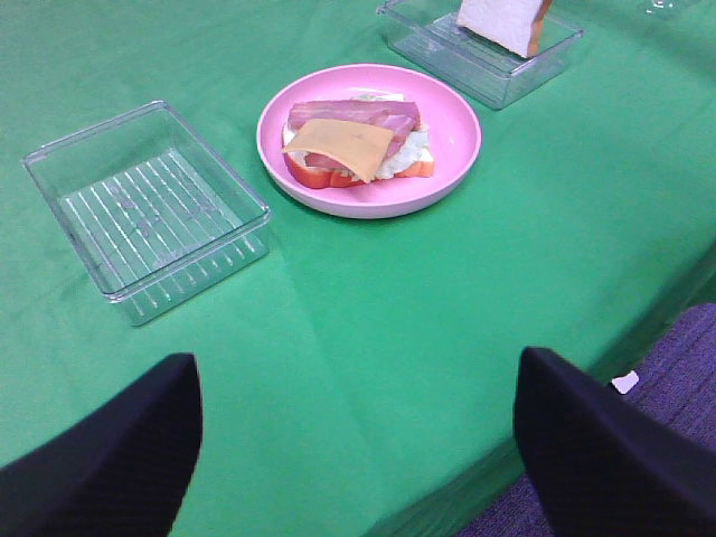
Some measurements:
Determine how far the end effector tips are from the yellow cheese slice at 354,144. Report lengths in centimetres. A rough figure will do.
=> 38 cm
